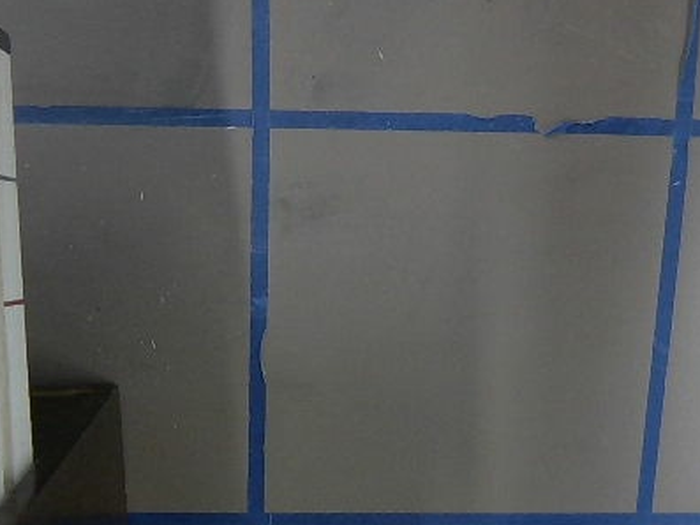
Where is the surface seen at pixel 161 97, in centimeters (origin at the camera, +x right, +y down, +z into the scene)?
(-10.3, -9.0, 44.8)

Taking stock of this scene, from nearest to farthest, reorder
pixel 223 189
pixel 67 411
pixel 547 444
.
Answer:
1. pixel 67 411
2. pixel 223 189
3. pixel 547 444

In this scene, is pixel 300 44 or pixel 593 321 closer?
pixel 300 44

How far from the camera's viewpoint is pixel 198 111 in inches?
17.75

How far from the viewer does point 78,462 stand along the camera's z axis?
38.2cm

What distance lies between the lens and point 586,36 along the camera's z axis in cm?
45.8

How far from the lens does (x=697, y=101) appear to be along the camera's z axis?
46.7 cm

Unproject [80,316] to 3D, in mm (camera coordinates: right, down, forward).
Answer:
(-154, 31, 463)

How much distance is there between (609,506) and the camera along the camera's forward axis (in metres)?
0.50

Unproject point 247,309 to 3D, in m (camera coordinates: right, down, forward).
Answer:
(-0.059, 0.027, 0.469)

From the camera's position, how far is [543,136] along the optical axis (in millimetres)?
465

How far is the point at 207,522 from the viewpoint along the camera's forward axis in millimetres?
486

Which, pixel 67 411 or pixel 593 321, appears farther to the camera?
pixel 593 321

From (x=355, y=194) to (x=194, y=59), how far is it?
0.12m

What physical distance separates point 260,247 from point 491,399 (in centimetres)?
16.3

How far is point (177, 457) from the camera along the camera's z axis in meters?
0.48

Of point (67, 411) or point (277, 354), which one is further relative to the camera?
point (277, 354)

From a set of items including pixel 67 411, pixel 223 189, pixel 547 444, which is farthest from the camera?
pixel 547 444

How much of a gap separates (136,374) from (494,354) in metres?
0.21

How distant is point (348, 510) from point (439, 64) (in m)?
0.27

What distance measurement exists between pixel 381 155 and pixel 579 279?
13.6 cm

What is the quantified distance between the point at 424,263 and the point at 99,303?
187 millimetres

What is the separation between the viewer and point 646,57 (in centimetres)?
46.2
